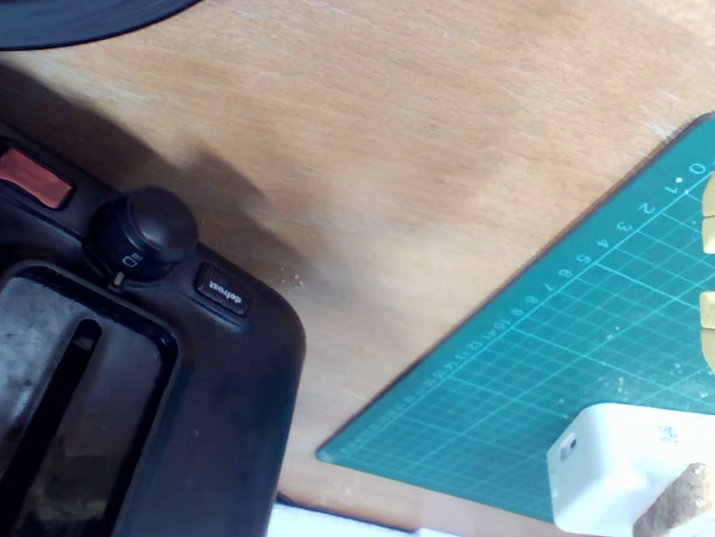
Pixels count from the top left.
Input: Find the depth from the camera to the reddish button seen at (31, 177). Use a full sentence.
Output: The reddish button seen at (31, 177) lies at roughly 0.237 meters from the camera.
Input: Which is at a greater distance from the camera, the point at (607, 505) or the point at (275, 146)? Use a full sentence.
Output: Out of the point at (607, 505) and the point at (275, 146), the one further from the camera is the point at (607, 505).
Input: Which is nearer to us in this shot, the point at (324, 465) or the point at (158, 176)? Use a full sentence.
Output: Of the point at (158, 176) and the point at (324, 465), the one nearer the lens is the point at (158, 176).
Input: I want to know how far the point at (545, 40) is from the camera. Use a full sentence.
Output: The camera sees the point at (545, 40) at a depth of 0.226 meters.
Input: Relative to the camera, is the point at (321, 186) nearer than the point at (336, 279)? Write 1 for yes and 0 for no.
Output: 1
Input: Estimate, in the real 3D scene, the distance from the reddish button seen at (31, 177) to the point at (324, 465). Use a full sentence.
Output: Measured in 3D, the distance from the reddish button seen at (31, 177) to the point at (324, 465) is 0.402 meters.
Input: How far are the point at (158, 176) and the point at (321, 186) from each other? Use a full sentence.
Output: The distance of the point at (158, 176) from the point at (321, 186) is about 0.083 meters.
